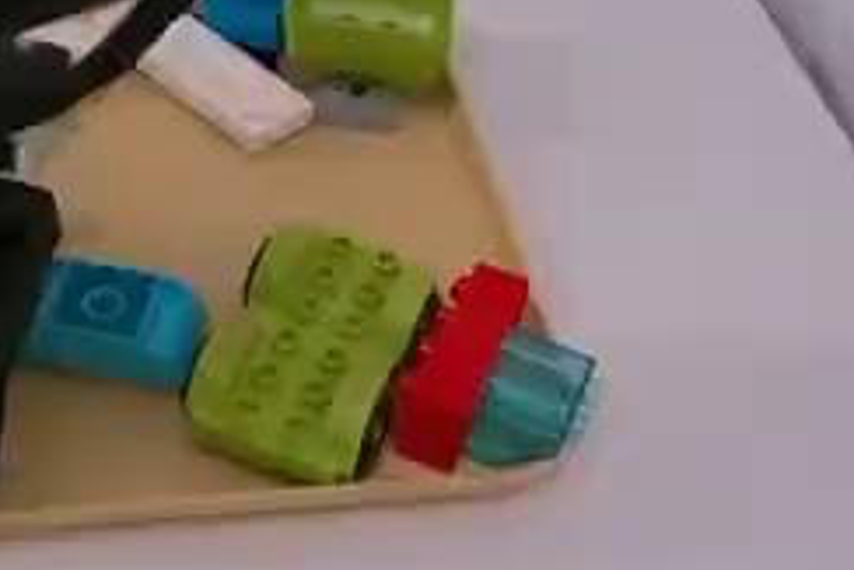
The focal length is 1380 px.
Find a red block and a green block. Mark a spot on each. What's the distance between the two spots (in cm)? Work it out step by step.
Red block: pixel (463, 368), depth ≈ 42.4 cm
Green block: pixel (313, 354), depth ≈ 43.6 cm
Offset in the image plane ≈ 4.6 cm
Depth offset = 43.6 - 42.4 = 1.2 cm
Total distance = sqrt(offset in the image plane^2 + depth offset^2) = sqrt(4.6^2 + 1.2^2) = 4.8 cm
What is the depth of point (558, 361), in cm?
43.1
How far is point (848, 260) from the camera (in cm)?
53.0
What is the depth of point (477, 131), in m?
0.54
